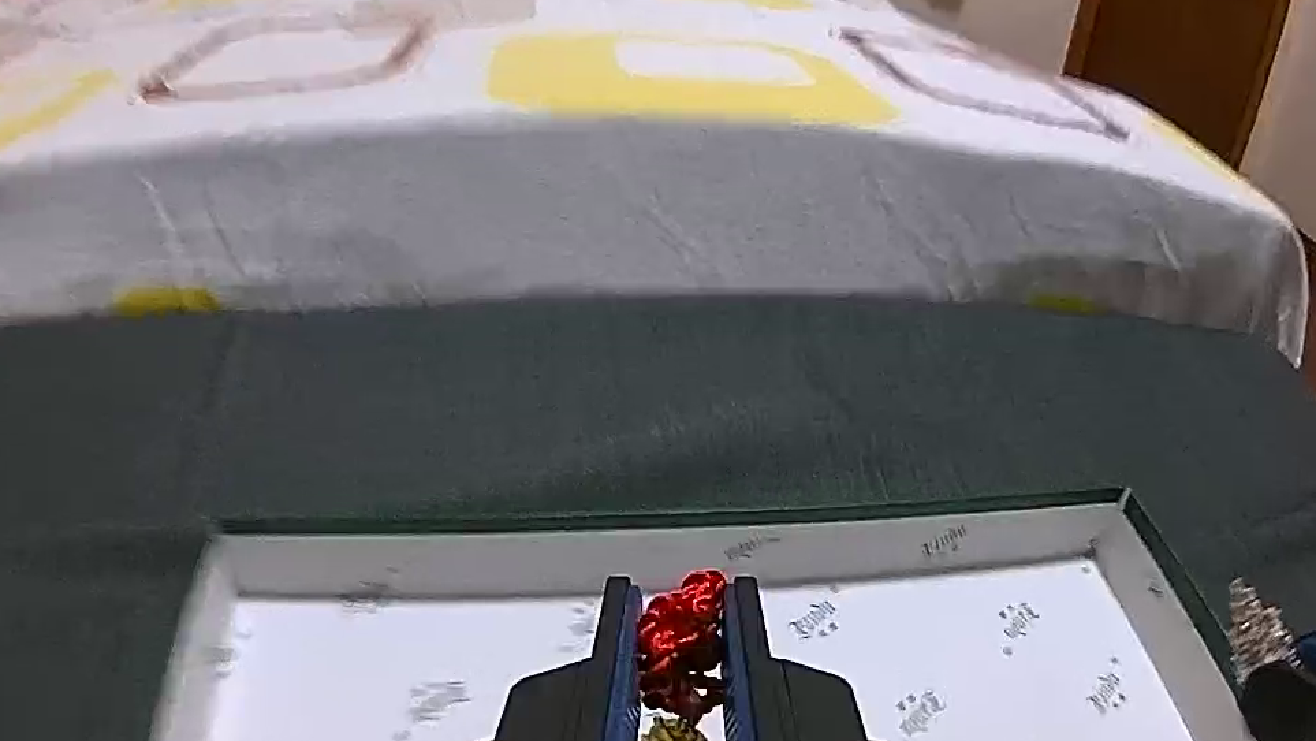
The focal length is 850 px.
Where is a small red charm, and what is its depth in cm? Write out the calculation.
Position in the image: (678, 635)
Edge pixels: (679, 716), (681, 582)
Size in the image = sqrt((681 - 679)**2 + (716 - 582)**2) = 134 px
Physical size ~ 2.0 cm
Depth = focal length * physical size / size in the image = 850 * 2.0 / 134 = 12.7 cm
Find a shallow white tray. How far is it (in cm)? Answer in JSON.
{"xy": [1020, 647], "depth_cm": 27.0}
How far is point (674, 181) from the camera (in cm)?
45.8
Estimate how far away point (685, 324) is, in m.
0.443
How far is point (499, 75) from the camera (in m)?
0.505
